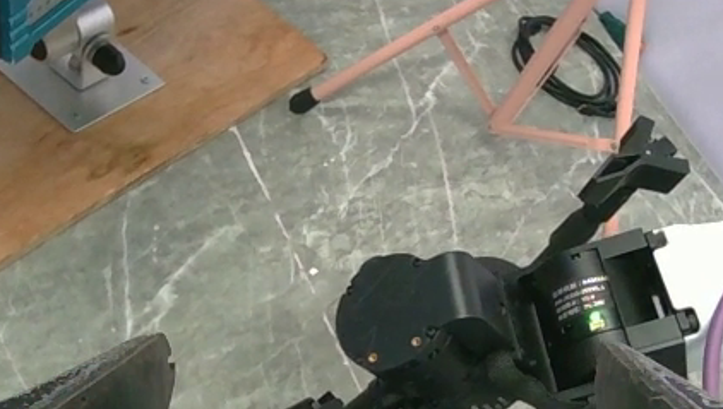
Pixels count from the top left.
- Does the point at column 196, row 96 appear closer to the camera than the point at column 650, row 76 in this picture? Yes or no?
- Yes.
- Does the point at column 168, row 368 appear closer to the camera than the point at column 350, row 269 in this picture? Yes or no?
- Yes.
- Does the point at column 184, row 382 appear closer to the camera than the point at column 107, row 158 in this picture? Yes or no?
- Yes.
